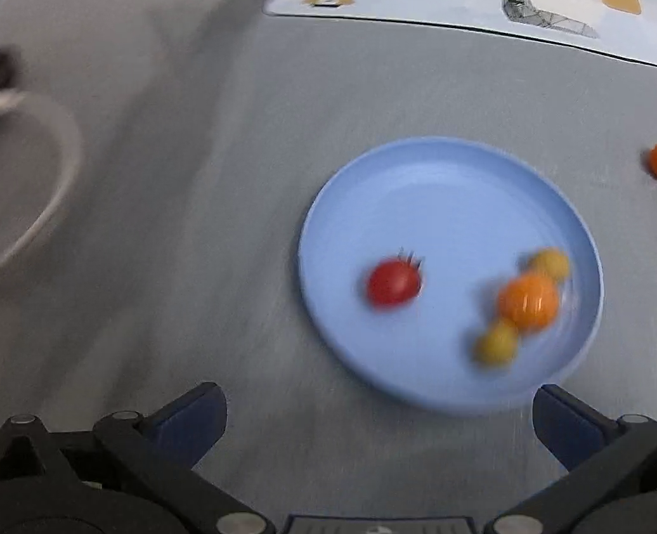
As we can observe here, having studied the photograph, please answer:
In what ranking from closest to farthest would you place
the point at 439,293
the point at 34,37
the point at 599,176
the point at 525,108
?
1. the point at 34,37
2. the point at 439,293
3. the point at 599,176
4. the point at 525,108

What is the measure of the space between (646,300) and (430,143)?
197mm

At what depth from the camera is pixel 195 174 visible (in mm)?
335

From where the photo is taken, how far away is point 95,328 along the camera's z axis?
0.742ft

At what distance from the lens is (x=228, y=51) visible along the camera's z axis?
1.196 ft

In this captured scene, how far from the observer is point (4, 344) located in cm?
16.4

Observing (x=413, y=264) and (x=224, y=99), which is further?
(x=224, y=99)

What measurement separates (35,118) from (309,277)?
0.176 meters

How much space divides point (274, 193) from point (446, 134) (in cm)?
14.9

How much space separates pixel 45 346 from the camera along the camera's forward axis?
0.620 ft

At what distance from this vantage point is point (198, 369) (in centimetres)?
26.9

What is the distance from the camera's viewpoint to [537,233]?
30.4cm

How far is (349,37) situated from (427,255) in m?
0.270

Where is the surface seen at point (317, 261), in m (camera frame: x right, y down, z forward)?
(-0.007, -0.003, 0.288)

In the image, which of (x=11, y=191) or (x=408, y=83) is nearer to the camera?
(x=11, y=191)

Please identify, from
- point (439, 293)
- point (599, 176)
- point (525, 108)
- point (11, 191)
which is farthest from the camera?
point (525, 108)

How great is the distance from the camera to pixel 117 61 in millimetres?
237

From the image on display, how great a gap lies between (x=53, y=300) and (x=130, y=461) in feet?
0.503

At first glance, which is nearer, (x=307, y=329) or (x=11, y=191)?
(x=11, y=191)

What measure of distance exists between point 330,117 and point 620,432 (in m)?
0.341

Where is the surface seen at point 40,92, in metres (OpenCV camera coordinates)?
(-0.148, -0.087, 0.196)

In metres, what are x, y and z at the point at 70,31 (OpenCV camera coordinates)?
(-0.153, -0.134, 0.218)

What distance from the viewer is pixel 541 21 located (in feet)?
1.513
